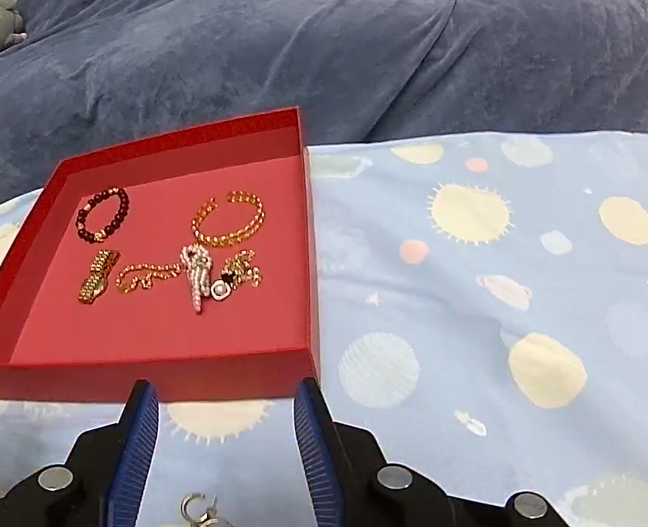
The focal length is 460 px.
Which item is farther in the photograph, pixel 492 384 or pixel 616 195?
pixel 616 195

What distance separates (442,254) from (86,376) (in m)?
0.24

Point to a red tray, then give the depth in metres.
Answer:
(159, 330), 0.298 metres

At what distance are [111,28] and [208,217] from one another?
82.5 cm

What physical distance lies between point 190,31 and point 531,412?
80.9cm

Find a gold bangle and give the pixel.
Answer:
(230, 218)

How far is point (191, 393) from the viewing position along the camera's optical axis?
9.71 inches

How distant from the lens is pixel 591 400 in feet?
0.72

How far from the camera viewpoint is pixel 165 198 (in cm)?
39.8

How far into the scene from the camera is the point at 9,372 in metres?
0.23

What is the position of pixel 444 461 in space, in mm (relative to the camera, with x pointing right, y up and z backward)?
(66, -100, -220)

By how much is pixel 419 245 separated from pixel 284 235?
101mm

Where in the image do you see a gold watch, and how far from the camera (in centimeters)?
[95,276], 33.3 centimeters

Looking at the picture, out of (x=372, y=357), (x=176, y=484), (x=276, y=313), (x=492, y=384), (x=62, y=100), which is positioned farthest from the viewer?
(x=62, y=100)

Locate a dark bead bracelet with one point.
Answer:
(103,213)

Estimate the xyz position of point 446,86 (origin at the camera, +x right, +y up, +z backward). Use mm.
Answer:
(228, 307, -761)

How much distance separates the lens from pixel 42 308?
0.32 m

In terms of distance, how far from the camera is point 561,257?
0.30m

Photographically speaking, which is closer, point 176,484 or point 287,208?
point 176,484

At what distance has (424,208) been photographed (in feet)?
1.15

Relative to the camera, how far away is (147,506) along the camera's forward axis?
0.21m
